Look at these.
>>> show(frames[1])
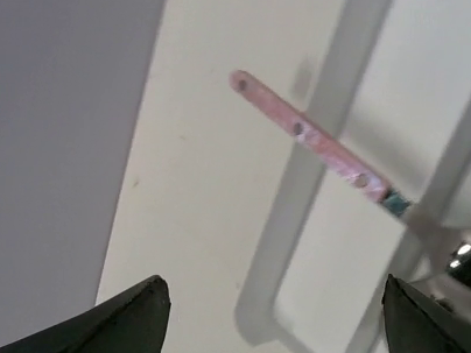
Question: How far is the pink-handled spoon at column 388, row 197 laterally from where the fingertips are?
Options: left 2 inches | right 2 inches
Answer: right 2 inches

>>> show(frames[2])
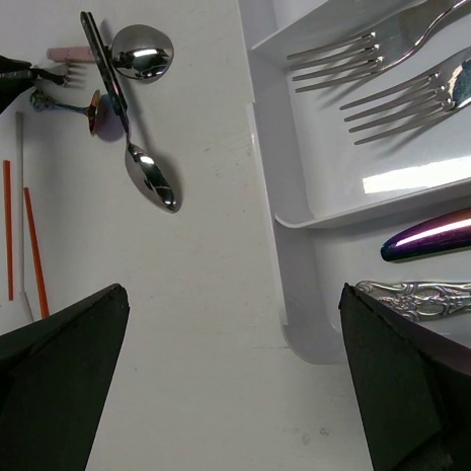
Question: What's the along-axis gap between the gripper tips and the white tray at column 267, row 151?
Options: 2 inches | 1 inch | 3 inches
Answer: 3 inches

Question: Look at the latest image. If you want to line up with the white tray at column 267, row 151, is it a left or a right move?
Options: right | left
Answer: right

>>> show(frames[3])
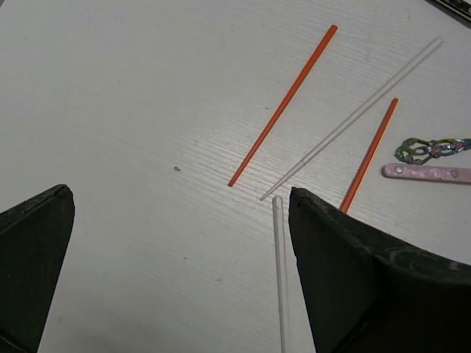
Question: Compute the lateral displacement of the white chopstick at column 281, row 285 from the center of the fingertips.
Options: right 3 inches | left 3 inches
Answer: right 3 inches

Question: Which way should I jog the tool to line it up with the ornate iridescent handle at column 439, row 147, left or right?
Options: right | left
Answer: right

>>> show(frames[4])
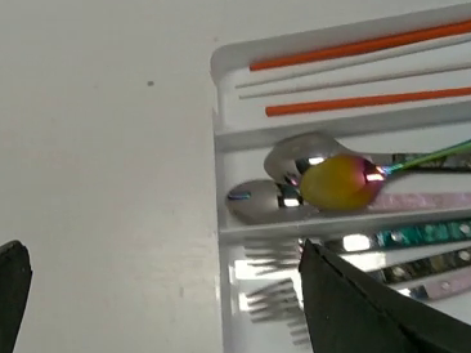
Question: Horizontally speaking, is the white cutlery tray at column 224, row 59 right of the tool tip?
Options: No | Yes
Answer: Yes

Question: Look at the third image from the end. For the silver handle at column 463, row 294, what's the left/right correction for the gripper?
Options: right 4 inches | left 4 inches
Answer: right 4 inches

